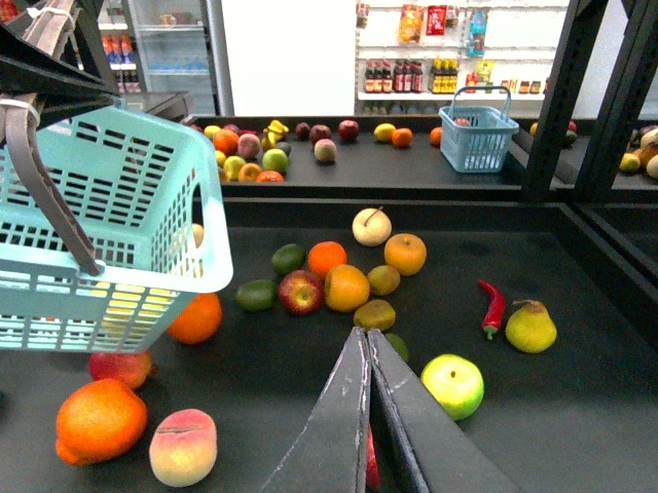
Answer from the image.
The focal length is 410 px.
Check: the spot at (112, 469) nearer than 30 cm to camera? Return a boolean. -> false
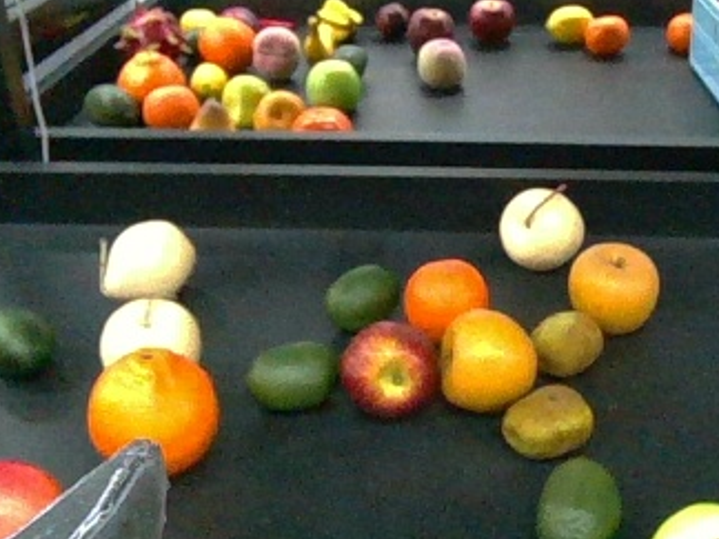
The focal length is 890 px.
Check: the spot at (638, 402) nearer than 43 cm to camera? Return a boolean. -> false
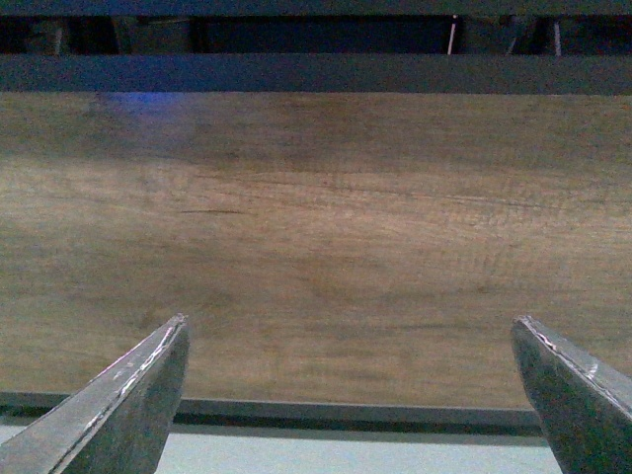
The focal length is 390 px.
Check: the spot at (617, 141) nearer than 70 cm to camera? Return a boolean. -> true
